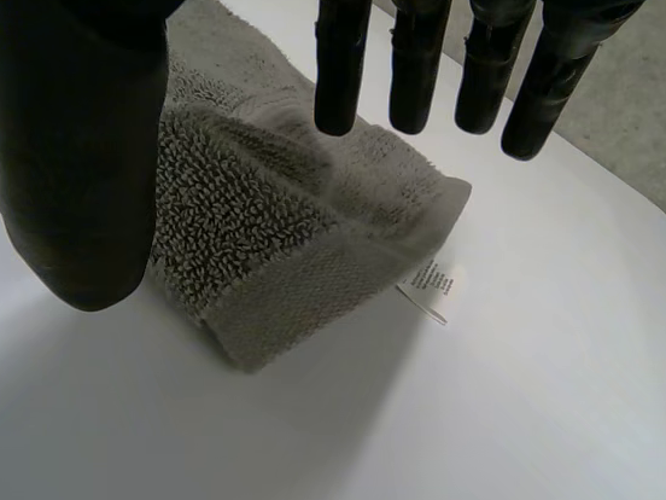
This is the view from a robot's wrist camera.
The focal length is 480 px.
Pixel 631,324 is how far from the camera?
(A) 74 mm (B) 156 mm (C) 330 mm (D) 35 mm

(C) 330 mm

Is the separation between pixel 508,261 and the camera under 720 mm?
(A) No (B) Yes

(B) Yes

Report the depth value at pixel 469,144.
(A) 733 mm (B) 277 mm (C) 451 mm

(C) 451 mm

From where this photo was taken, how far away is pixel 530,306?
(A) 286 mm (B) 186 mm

(A) 286 mm

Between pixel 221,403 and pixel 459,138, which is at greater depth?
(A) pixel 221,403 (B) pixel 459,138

(B) pixel 459,138

